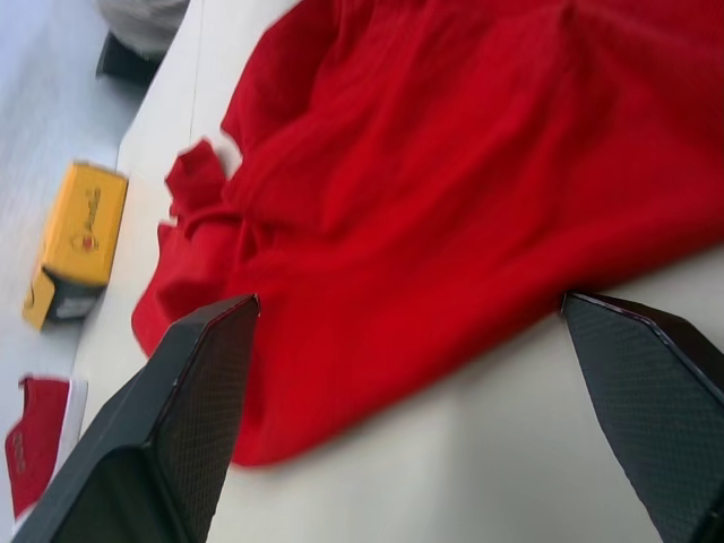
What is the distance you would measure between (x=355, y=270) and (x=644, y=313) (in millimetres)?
83

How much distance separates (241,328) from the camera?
89 millimetres

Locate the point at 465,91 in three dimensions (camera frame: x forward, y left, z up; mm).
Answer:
(131, -30, 53)

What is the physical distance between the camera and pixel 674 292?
0.085 metres

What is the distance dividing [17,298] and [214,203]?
534mm

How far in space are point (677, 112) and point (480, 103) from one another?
4.9 cm

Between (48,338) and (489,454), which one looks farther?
(48,338)

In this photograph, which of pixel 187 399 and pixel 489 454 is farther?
pixel 489 454

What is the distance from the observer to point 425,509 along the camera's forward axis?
111mm

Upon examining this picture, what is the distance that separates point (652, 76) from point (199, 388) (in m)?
0.108

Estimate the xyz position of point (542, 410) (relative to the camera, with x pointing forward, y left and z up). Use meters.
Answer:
(0.096, -0.039, -0.030)

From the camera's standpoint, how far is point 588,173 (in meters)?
0.099

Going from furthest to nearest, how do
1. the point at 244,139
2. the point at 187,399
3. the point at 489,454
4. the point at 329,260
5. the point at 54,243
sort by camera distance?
the point at 54,243, the point at 244,139, the point at 329,260, the point at 489,454, the point at 187,399

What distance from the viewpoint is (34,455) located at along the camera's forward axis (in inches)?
17.60

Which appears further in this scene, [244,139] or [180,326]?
[244,139]

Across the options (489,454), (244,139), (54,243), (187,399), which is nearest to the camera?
(187,399)

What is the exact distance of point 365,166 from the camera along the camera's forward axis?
152mm

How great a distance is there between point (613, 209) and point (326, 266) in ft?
0.291

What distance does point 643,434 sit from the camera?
0.070 meters

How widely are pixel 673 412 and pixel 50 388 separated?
582 mm

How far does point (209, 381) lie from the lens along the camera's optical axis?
70mm

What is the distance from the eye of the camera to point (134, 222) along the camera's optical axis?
0.556 metres

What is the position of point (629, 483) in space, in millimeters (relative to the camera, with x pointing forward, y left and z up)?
(81, -50, -39)
